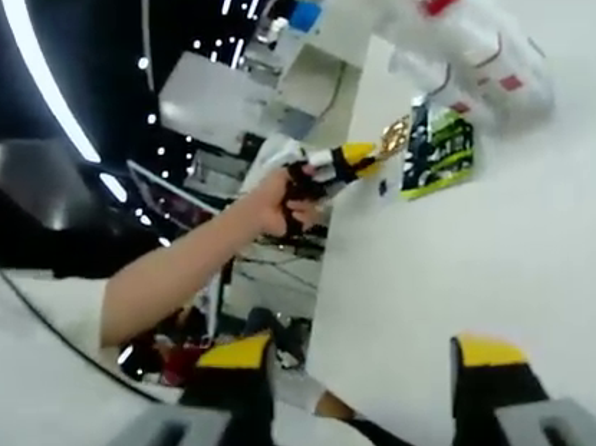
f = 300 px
Query: Find the depth of pixel (219, 254). Measure in m. Answer in a sentence.
Result: Pixel (219, 254) appears at a camera distance of 0.430 m.
Query: Tell me how far into the scene pixel (216, 92) sits, measured from the camera. Measure in m. Answer in a sentence.
Result: The scene depth at pixel (216, 92) is 4.249 m.
Query: From the camera's point of view, which is nearer: pixel (207, 129) or pixel (332, 323)? Answer in a sentence.
Result: Looking at pixel (207, 129) and pixel (332, 323), the camera sits closer to pixel (332, 323).
Query: How far would I have to move to get from pixel (219, 254) to pixel (204, 393) in a straight line (m)? Answer in a sentence.
Result: The straight-line distance between pixel (219, 254) and pixel (204, 393) is 0.367 m.
